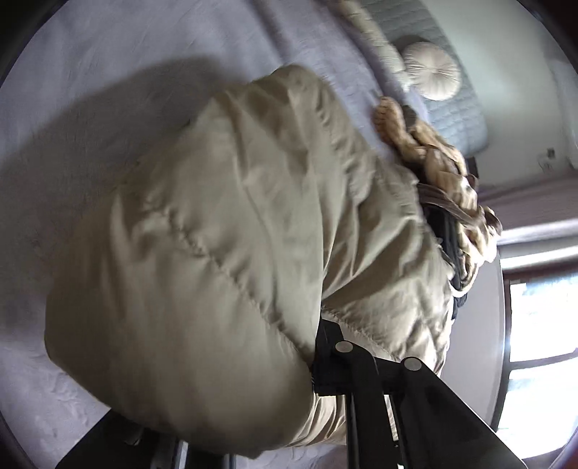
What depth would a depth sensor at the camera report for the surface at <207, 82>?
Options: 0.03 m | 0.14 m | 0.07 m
0.14 m
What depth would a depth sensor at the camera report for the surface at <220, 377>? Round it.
0.06 m
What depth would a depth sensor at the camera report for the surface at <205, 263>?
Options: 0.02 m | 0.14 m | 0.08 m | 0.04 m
0.08 m
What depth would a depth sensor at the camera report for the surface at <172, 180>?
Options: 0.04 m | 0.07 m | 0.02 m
0.07 m
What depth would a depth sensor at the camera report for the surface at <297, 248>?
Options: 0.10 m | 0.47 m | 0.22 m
0.10 m
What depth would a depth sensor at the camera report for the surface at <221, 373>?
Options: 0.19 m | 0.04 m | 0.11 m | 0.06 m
0.06 m
